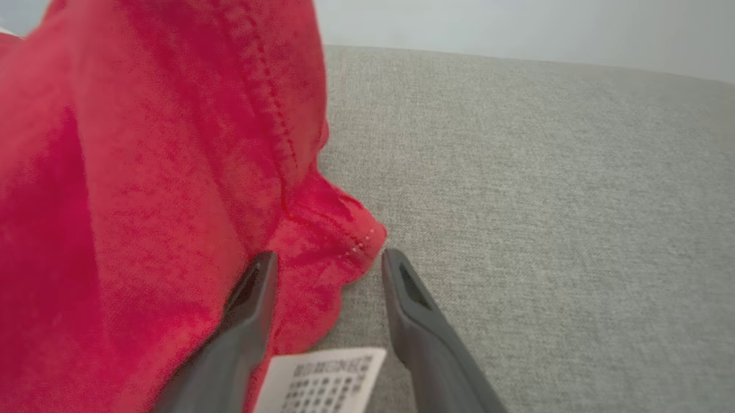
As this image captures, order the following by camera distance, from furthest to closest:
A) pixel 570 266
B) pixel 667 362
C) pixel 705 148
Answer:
pixel 705 148 → pixel 570 266 → pixel 667 362

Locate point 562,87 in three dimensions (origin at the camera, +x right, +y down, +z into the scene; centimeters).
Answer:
(12.3, -7.5, 24.0)

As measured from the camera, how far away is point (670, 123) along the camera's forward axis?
0.708 feet

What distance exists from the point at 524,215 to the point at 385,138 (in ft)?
0.243

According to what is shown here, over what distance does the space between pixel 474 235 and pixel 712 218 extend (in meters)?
0.111

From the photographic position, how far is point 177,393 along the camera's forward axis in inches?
2.32

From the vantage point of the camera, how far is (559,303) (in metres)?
0.121

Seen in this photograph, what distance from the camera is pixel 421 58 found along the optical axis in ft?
0.853

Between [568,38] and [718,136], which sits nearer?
[718,136]

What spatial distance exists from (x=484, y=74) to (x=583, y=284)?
0.541 ft

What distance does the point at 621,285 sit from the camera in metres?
0.128

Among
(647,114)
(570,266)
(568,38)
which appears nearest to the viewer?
(570,266)

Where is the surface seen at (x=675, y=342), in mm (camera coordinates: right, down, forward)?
(102, 45, 114)

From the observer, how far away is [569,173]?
172 millimetres

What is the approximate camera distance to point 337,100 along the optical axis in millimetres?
205

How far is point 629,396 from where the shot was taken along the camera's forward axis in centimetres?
10.1

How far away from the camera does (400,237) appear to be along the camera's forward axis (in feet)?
0.445

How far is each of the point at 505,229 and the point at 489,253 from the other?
15 millimetres

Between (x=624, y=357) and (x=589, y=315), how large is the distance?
1.6 centimetres

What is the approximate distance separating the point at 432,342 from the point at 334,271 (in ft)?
0.166

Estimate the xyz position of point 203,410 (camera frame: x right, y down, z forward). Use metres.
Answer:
(-0.030, 0.038, 0.059)

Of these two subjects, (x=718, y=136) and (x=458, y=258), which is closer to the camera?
(x=458, y=258)

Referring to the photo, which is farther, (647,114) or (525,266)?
(647,114)
